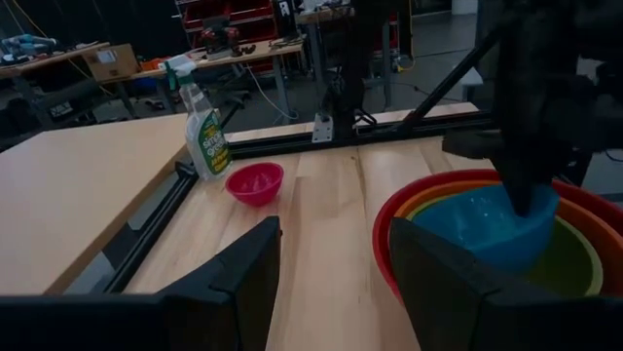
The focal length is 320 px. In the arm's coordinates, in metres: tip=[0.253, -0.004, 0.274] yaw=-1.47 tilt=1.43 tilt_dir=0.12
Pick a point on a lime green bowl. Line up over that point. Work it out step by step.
Lime green bowl: pixel (565, 263)
Going straight down, the gripper lands: below the image
Gap right in the image ≈ 0.222 m
Gap up in the image ≈ 0.154 m
Image right, in the arm's axes = (cos(yaw), sin(yaw)) = (cos(-1.47), sin(-1.47)) = (0.101, -0.995)
Image up, in the arm's axes = (-sin(yaw), cos(yaw)) = (0.995, 0.101)
Move = gap right · image right + gap up · image up = 0.222 · (0.101, -0.995) + 0.154 · (0.995, 0.101) = (0.176, -0.205) m
Goal = tip + move = (0.253, -0.004) + (0.176, -0.205) = (0.429, -0.209) m
Length of the move = √(0.176² + (-0.205)²) = 0.270 m
Lined up to begin with (within 0.02 m)? 0.270 ≥ 0.02, so no
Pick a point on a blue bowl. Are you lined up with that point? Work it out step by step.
Blue bowl: pixel (477, 229)
Going straight down, the gripper lands: below the image
Gap right in the image ≈ 0.151 m
Gap up in the image ≈ 0.199 m
Image right, in the arm's axes = (cos(yaw), sin(yaw)) = (cos(-1.47), sin(-1.47)) = (0.101, -0.995)
Image up, in the arm's axes = (-sin(yaw), cos(yaw)) = (0.995, 0.101)
Move = gap right · image right + gap up · image up = 0.151 · (0.101, -0.995) + 0.199 · (0.995, 0.101) = (0.213, -0.130) m
Goal = tip + move = (0.253, -0.004) + (0.213, -0.130) = (0.466, -0.134) m
Length of the move = √(0.213² + (-0.130)²) = 0.250 m
Lined up (within 0.02 m)? 0.250 ≥ 0.02, so no
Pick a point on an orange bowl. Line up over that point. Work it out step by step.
Orange bowl: pixel (594, 219)
Going straight down, the gripper lands: below the image
Gap right in the image ≈ 0.256 m
Gap up in the image ≈ 0.175 m
Image right, in the arm's axes = (cos(yaw), sin(yaw)) = (cos(-1.47), sin(-1.47)) = (0.101, -0.995)
Image up, in the arm's axes = (-sin(yaw), cos(yaw)) = (0.995, 0.101)
Move = gap right · image right + gap up · image up = 0.256 · (0.101, -0.995) + 0.175 · (0.995, 0.101) = (0.200, -0.237) m
Goal = tip + move = (0.253, -0.004) + (0.200, -0.237) = (0.453, -0.241) m
Length of the move = √(0.200² + (-0.237)²) = 0.310 m
Lined up to begin with (within 0.02 m)? 0.310 ≥ 0.02, so no
